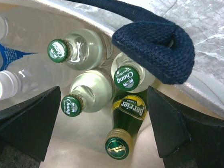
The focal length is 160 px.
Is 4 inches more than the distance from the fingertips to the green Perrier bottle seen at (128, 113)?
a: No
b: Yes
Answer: b
